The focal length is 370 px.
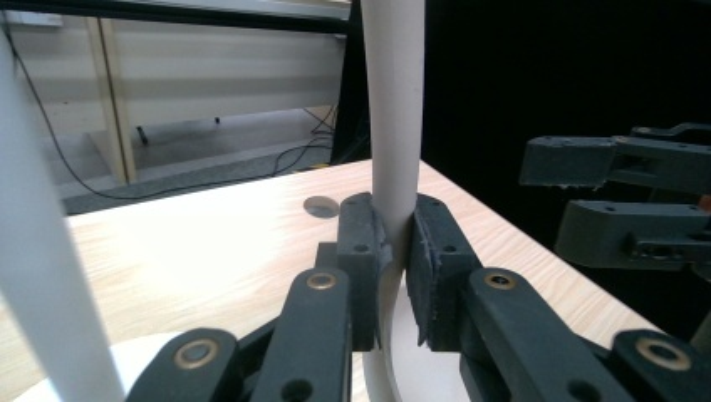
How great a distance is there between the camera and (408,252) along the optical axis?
9.2 cm

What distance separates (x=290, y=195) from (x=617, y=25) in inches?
29.10

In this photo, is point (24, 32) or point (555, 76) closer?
point (555, 76)

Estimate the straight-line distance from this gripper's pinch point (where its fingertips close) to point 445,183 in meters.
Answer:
0.522

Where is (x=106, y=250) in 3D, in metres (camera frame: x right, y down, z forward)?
(-0.245, 0.048, 0.355)

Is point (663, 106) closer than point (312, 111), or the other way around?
point (663, 106)

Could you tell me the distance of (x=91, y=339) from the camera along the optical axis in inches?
4.73

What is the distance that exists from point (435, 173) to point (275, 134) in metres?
1.546

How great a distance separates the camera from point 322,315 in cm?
6.1

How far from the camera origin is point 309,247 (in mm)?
422

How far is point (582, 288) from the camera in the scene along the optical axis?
464mm

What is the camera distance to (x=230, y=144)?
1824 mm

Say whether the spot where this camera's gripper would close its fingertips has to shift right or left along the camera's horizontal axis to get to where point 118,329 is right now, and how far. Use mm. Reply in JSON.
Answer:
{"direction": "left", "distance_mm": 203}

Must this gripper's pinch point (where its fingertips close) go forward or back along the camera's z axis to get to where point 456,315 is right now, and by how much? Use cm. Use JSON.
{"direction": "back", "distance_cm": 3.7}

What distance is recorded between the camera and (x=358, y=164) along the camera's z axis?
23.77 inches

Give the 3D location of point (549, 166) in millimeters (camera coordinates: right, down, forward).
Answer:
(95, -17, 178)

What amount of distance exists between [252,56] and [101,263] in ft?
4.308

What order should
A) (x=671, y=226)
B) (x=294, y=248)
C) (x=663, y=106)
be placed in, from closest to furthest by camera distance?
1. (x=671, y=226)
2. (x=294, y=248)
3. (x=663, y=106)

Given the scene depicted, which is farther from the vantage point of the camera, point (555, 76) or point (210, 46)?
point (210, 46)

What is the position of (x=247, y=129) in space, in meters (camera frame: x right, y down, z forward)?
(-0.594, -0.392, 1.991)

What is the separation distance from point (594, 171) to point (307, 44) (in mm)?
1613

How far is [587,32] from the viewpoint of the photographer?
0.767 m

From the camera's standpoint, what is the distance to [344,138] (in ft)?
5.186

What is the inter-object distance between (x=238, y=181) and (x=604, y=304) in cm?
143.2

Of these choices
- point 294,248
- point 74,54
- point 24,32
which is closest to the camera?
point 294,248

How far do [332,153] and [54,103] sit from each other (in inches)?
38.29

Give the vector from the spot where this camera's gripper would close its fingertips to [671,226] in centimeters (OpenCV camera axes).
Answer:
(9.7, 0.1, 0.9)
